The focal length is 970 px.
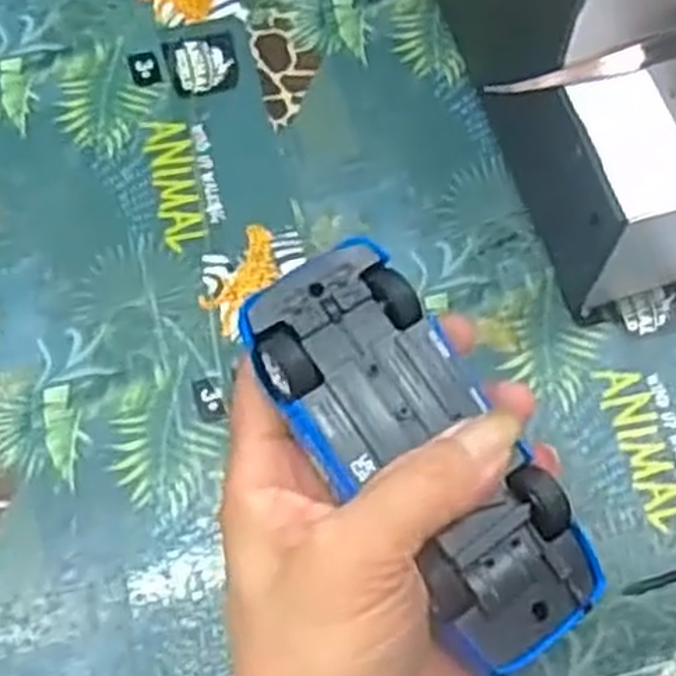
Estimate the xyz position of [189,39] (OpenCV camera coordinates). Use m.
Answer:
(-0.062, -0.125, 0.404)

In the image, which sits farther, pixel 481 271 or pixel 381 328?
pixel 481 271

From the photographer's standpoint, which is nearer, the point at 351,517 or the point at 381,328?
the point at 351,517

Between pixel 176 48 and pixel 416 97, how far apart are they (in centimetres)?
10.3

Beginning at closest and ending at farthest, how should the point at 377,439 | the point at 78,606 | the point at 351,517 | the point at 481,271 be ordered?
the point at 351,517 → the point at 377,439 → the point at 78,606 → the point at 481,271

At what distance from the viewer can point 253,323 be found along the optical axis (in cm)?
28.9

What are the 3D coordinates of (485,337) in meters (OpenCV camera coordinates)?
(0.054, 0.000, 0.358)

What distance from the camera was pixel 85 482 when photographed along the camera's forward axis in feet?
1.13

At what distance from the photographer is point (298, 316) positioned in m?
0.29

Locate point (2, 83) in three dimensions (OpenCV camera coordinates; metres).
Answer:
(-0.137, -0.104, 0.400)

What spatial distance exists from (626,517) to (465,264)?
10.8 cm

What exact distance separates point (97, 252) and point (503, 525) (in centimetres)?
18.7

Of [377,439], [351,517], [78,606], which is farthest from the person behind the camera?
[78,606]

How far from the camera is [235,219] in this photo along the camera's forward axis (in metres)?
0.38

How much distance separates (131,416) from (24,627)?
0.07 meters

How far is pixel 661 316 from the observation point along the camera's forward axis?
360 mm

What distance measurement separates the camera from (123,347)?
0.36m

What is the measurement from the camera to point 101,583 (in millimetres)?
333

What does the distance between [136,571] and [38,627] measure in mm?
34

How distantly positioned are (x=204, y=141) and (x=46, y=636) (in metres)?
0.19

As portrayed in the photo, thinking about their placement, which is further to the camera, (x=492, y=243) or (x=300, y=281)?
(x=492, y=243)

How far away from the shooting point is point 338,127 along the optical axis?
0.39 m

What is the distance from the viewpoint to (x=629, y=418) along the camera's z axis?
1.138ft
